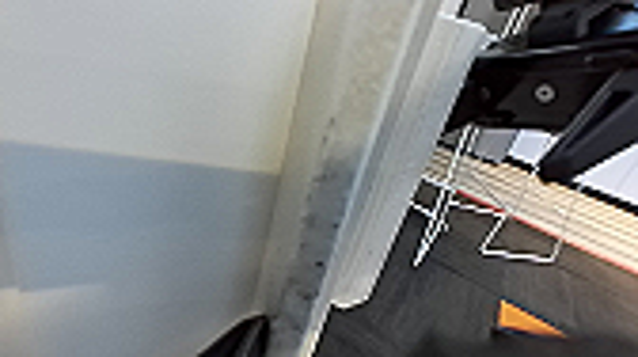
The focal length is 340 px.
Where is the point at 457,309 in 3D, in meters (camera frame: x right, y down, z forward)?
(0.680, 0.580, 1.621)

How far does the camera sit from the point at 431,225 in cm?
218.9

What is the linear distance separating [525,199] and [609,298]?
964 mm

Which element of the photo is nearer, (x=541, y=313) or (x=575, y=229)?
(x=541, y=313)

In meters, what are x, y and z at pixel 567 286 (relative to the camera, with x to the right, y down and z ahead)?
(1.487, 0.581, 1.993)

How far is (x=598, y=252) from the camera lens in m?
2.36

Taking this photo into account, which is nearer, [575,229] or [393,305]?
[393,305]

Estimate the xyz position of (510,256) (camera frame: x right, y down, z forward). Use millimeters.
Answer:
(1219, 426, 2114)

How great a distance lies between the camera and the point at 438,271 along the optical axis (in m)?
1.83

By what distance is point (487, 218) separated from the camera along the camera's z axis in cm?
247.7

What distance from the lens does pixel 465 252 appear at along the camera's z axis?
204.4 cm

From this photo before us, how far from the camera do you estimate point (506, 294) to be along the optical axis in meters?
1.79

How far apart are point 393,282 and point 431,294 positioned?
194mm

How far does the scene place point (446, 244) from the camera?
6.757 ft

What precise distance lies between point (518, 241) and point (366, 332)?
1468 millimetres

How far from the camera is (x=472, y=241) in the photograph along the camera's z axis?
7.131ft

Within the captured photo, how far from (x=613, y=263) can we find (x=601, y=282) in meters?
0.38

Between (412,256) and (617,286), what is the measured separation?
4.615 feet

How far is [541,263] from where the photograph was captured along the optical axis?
2141 millimetres

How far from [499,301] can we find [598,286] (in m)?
0.86
